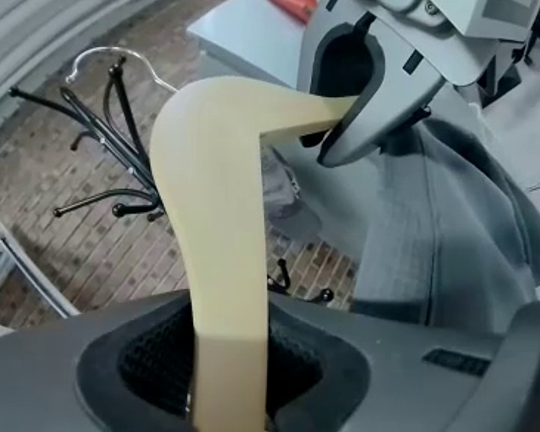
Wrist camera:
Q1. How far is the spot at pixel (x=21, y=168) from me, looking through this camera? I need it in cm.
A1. 61.5

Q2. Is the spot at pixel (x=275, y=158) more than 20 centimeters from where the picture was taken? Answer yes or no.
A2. yes

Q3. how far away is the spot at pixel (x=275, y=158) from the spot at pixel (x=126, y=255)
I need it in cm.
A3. 73.2

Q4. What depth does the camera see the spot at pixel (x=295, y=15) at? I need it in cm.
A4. 40.5

